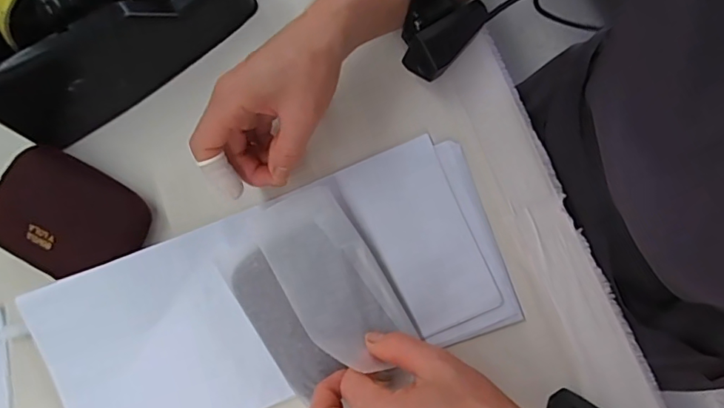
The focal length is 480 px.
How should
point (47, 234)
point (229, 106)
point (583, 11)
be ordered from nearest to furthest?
1. point (229, 106)
2. point (47, 234)
3. point (583, 11)

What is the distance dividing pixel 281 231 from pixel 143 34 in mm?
171

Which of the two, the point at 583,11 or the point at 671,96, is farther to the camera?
the point at 583,11

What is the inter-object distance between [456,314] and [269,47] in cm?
22.1

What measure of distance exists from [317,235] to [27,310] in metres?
0.207

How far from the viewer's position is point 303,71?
29.7 cm

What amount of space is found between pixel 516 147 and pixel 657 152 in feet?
0.398

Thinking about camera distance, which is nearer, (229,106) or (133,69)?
(229,106)

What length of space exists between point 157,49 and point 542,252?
32.5cm

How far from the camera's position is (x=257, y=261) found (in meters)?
0.326

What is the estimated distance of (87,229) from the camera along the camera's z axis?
348 millimetres

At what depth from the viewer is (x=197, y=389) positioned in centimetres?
34.1

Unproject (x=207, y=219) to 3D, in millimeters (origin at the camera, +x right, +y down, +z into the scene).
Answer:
(-120, 12, 372)

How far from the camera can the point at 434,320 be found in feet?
1.130

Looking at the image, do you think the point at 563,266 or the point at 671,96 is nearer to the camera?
the point at 671,96

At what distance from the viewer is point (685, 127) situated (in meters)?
0.244

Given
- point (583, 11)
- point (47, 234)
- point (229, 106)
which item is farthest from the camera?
point (583, 11)

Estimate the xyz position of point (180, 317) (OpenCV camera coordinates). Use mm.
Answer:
(-133, 83, 350)

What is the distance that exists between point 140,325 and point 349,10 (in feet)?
0.860

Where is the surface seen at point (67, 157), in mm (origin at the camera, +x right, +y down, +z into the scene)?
(-220, -35, 361)

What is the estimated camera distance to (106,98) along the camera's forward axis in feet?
1.189

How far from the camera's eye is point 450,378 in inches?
10.50

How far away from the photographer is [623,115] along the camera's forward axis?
0.280m
